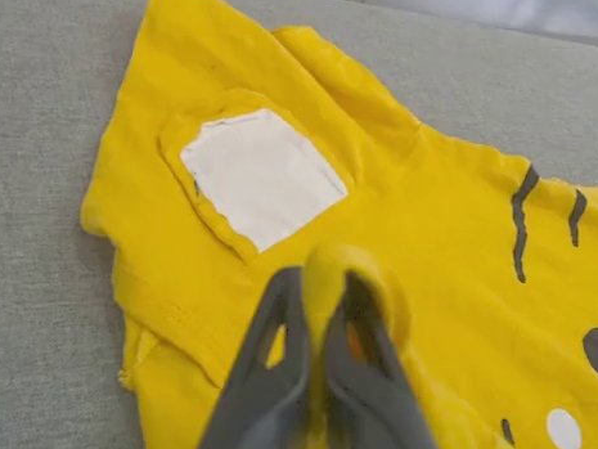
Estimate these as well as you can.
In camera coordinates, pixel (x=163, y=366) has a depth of 19 cm.
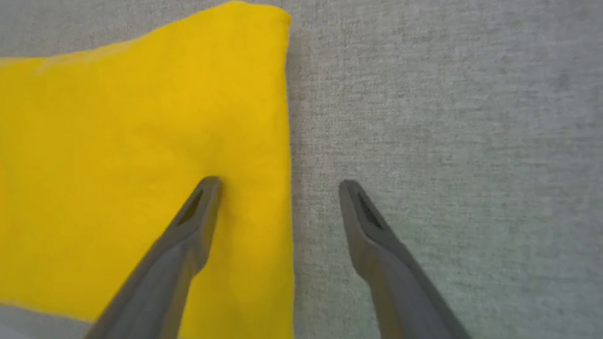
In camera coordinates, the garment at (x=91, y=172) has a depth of 12 cm.
